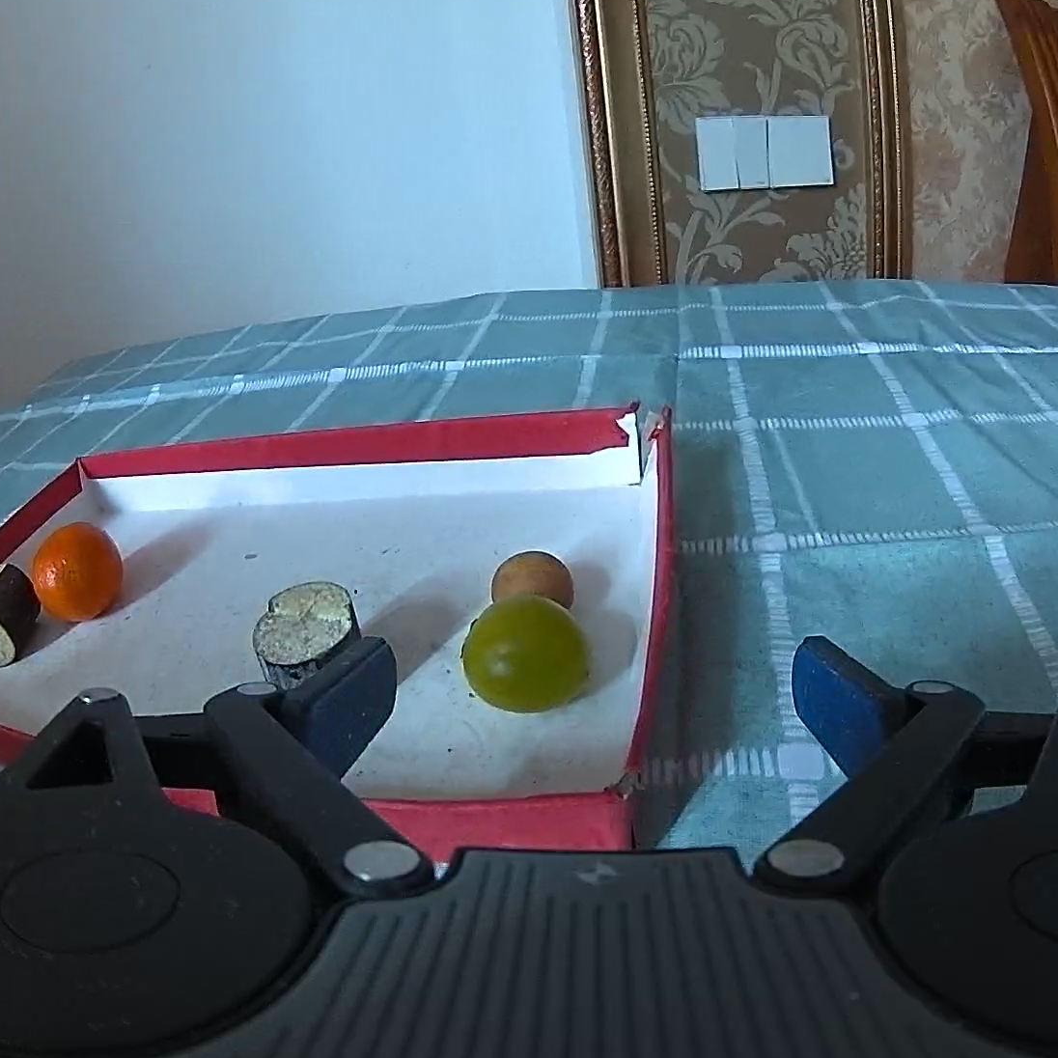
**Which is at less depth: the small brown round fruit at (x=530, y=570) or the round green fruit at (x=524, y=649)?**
round green fruit

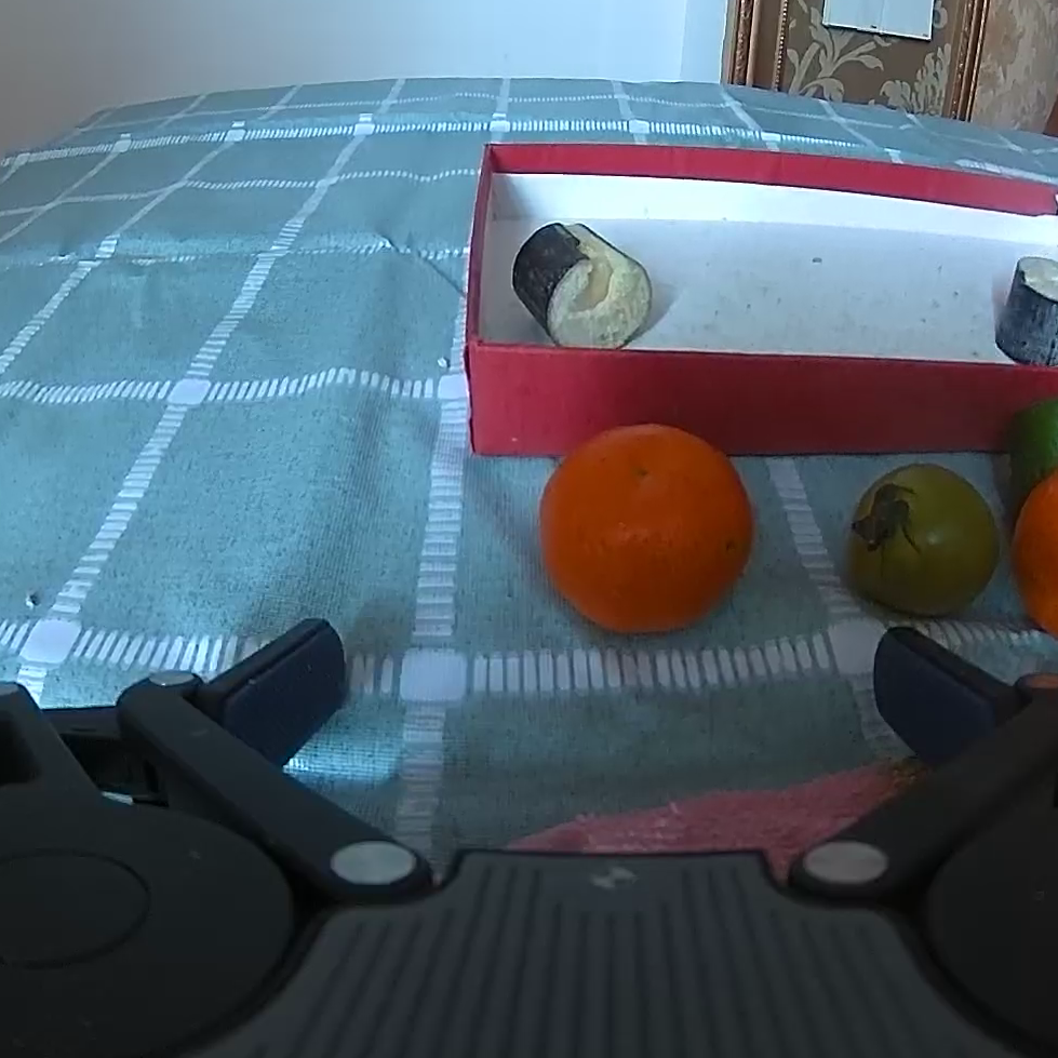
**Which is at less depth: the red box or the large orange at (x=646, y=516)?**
large orange

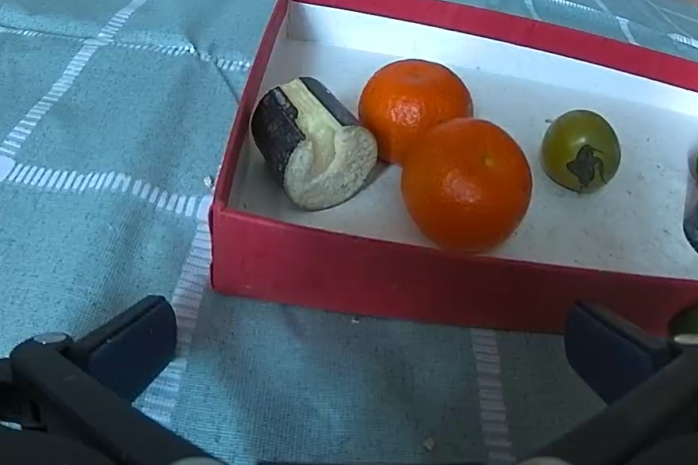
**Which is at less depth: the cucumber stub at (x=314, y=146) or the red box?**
cucumber stub

